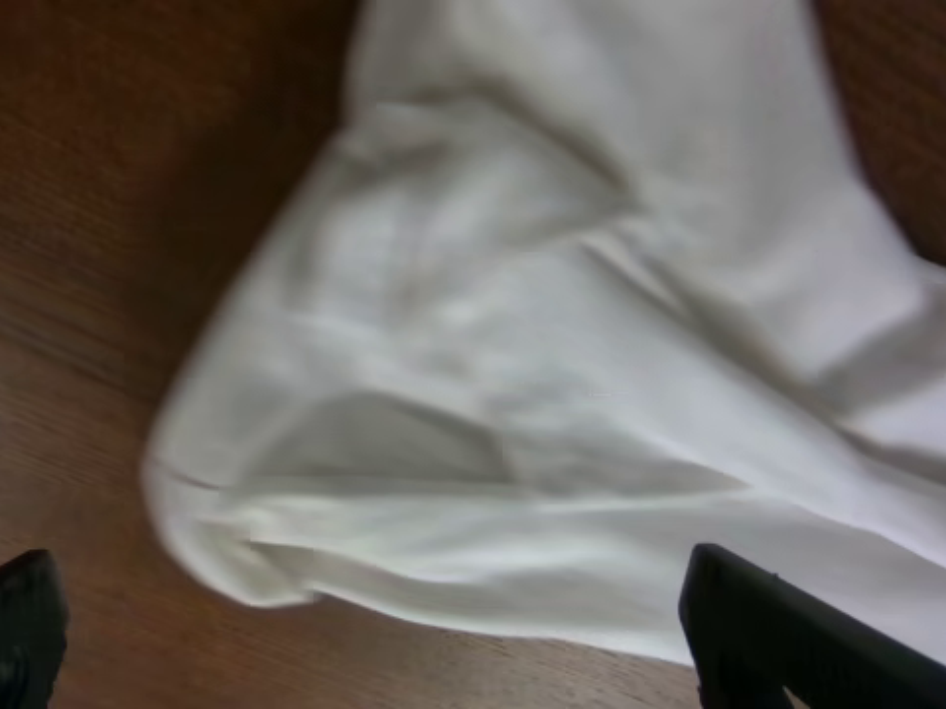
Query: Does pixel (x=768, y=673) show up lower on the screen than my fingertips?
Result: yes
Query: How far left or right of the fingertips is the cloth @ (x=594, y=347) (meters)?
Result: 0.067 to the right
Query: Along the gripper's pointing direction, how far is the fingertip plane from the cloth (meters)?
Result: 0.109
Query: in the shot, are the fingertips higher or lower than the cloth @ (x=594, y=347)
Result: lower
